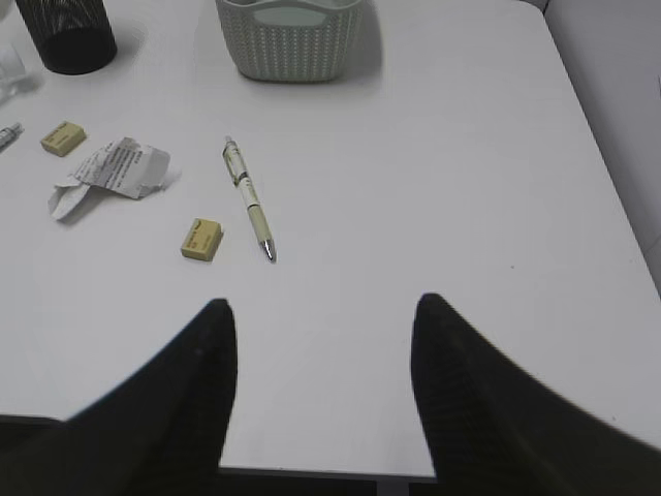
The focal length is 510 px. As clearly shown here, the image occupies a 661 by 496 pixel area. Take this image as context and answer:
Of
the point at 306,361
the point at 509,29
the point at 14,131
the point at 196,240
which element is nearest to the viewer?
the point at 306,361

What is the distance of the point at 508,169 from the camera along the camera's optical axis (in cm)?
48.0

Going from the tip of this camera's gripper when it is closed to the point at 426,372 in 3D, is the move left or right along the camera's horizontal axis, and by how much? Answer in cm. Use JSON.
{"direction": "right", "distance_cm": 2.1}

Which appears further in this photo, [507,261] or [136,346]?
[507,261]

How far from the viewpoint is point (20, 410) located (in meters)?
0.327

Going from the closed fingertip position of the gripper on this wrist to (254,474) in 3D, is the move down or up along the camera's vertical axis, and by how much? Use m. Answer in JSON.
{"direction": "down", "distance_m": 0.127}

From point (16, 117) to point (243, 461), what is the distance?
39.6 centimetres

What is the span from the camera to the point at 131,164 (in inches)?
16.70

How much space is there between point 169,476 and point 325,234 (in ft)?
1.157

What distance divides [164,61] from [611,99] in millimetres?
474

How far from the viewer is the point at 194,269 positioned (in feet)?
1.303

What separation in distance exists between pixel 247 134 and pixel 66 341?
0.791 feet

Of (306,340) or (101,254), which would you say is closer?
(306,340)

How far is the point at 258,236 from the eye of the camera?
1.345ft

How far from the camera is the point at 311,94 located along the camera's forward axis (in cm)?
53.5

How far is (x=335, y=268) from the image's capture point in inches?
15.86

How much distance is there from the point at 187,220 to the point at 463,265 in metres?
0.231

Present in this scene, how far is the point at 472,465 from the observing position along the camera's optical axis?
8.2 cm

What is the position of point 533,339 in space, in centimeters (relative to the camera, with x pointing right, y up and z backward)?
(14.7, -8.1, -37.4)

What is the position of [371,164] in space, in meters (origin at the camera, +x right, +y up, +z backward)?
(0.037, 0.060, -0.476)

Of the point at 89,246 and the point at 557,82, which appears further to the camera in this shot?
the point at 557,82

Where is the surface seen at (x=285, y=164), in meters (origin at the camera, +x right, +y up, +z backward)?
(-0.043, 0.060, -0.470)

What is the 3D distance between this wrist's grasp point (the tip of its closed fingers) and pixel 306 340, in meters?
0.250

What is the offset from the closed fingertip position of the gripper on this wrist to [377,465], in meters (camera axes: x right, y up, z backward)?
(0.029, -0.121, -0.195)

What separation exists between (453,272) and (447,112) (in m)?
0.199

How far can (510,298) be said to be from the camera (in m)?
0.394

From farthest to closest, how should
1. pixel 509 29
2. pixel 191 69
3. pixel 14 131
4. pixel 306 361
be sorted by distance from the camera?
pixel 509 29, pixel 191 69, pixel 14 131, pixel 306 361
